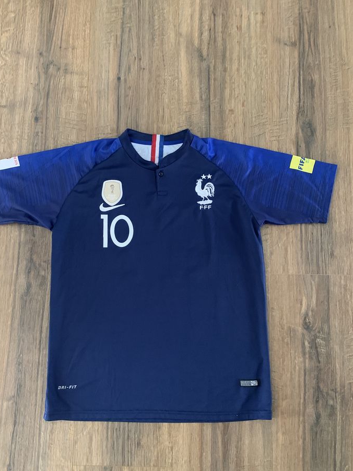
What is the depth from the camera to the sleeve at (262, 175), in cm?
97.9
